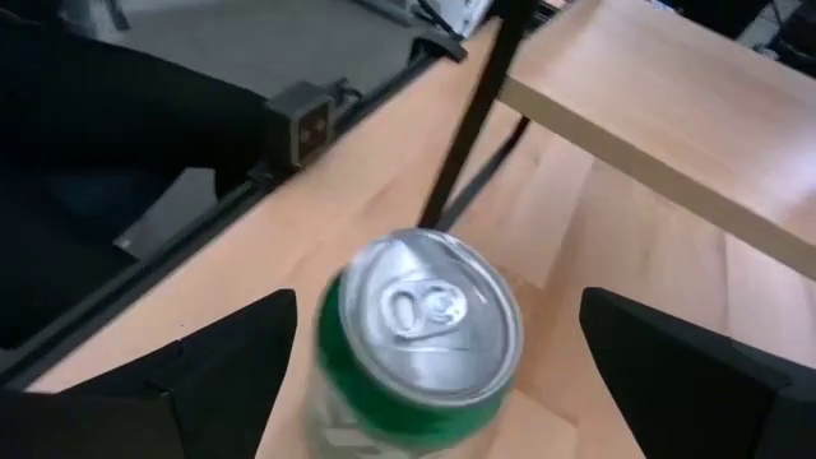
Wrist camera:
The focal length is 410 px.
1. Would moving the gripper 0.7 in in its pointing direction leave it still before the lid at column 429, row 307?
no
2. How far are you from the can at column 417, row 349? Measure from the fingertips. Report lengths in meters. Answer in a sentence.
Measured from the fingertips, the can at column 417, row 349 is 0.015 m away.
